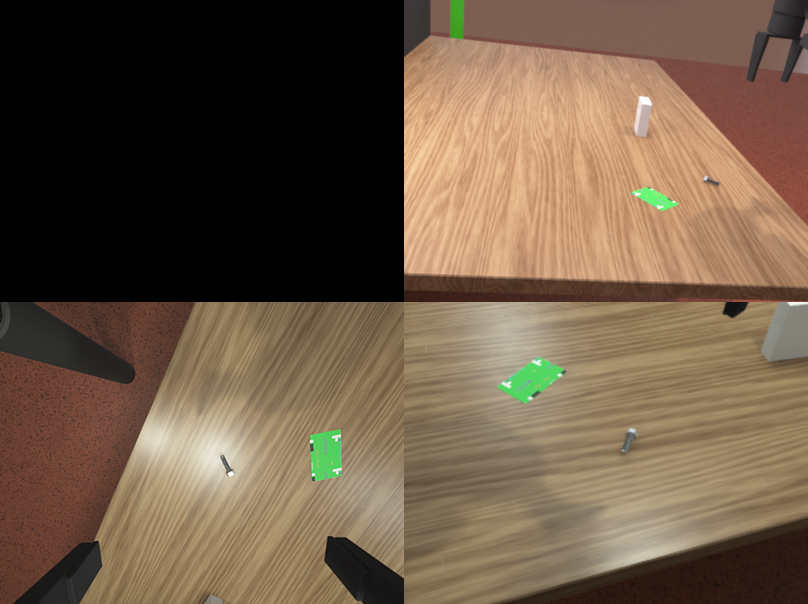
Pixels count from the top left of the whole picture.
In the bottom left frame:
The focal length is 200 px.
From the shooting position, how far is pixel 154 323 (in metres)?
0.822

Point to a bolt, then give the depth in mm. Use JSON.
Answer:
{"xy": [226, 466], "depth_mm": 338}

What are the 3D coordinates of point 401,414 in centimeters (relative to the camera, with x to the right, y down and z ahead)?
(33.8, -6.5, 34.4)

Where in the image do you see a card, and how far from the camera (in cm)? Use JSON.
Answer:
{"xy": [326, 455], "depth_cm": 35.3}

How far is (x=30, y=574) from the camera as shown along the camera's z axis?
3.528 ft

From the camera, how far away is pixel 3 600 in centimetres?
110.6

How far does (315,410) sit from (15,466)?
1.206m

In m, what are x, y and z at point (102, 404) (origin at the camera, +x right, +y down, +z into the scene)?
(-0.434, -0.211, 0.887)

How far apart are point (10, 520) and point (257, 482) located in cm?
124.3

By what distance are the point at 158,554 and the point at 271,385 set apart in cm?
36.0

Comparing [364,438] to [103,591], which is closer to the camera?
[364,438]

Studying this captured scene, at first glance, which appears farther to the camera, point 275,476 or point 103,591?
point 103,591

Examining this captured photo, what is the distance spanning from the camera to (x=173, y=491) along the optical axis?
35.3 centimetres

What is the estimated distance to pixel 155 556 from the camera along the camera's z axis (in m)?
0.384

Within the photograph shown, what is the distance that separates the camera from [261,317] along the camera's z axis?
29.5 cm

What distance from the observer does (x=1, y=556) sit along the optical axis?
1038 millimetres

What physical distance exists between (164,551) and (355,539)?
0.374 m

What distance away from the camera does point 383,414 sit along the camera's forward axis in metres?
0.342

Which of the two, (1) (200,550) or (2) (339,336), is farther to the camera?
(1) (200,550)
